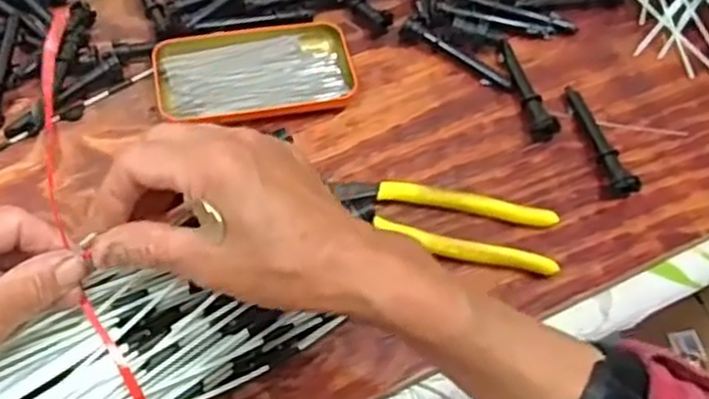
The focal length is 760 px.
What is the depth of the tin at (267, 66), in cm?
56.0
